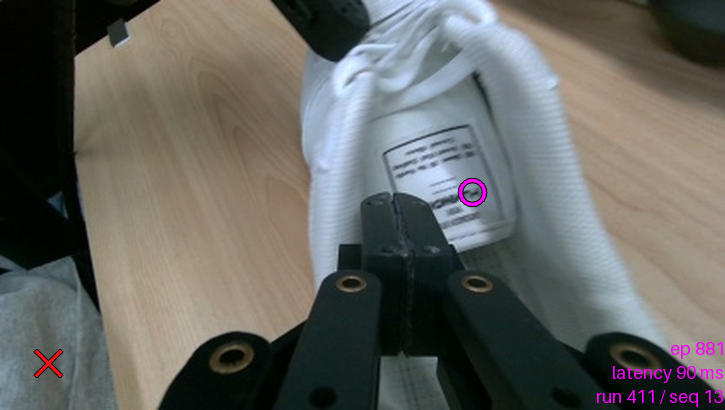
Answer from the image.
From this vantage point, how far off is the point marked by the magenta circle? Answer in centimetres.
10.9
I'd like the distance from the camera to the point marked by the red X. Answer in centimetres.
20.2
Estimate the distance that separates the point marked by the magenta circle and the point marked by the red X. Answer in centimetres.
24.1
